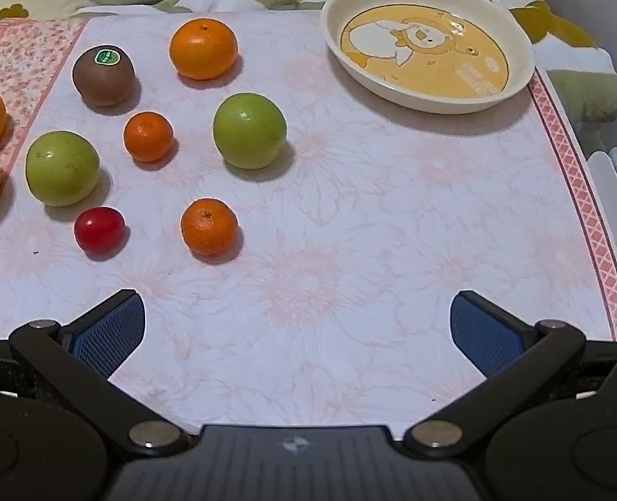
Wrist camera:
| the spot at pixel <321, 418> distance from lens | 26.2 cm. |
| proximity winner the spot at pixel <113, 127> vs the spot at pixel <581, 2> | The spot at pixel <113, 127>. |
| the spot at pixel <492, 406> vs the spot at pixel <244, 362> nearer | The spot at pixel <492, 406>. |
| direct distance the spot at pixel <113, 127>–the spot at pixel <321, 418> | 27.6 cm. |
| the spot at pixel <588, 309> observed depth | 29.3 cm. |
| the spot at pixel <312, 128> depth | 37.0 cm. |
